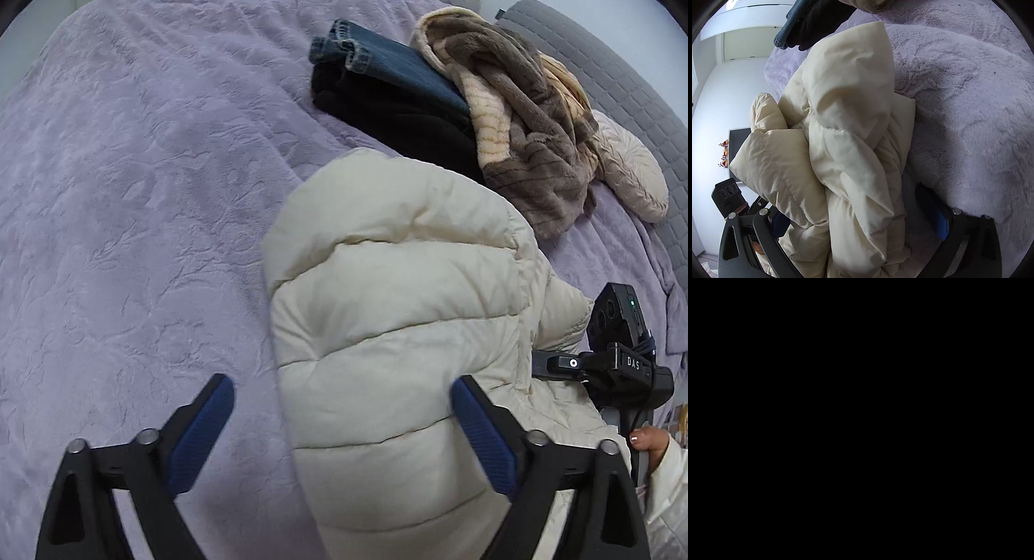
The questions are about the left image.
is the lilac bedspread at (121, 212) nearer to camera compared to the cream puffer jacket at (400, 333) No.
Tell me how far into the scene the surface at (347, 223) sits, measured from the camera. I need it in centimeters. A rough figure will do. 14cm.
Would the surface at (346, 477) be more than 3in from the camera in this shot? Yes.
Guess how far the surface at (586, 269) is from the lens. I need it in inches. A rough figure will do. 15in.
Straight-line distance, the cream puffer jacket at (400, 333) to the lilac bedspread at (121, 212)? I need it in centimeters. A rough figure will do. 25cm.
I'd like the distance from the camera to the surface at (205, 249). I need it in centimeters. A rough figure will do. 20cm.
